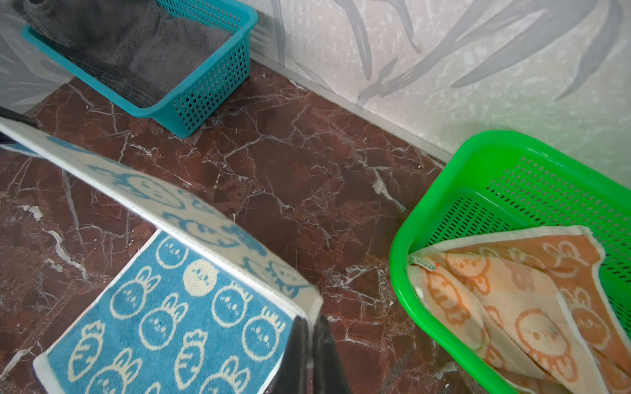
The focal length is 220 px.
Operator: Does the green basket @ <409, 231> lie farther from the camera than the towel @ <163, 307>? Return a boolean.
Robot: False
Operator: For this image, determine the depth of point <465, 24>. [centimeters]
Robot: Point <465, 24> sits about 27.3 cm away.
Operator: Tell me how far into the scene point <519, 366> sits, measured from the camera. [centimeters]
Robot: 24.9 cm or so.
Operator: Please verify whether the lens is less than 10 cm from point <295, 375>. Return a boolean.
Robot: True
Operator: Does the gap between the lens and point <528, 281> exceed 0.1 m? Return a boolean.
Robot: True
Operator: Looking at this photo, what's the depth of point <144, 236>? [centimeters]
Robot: The camera is 35.3 cm from point <144, 236>.
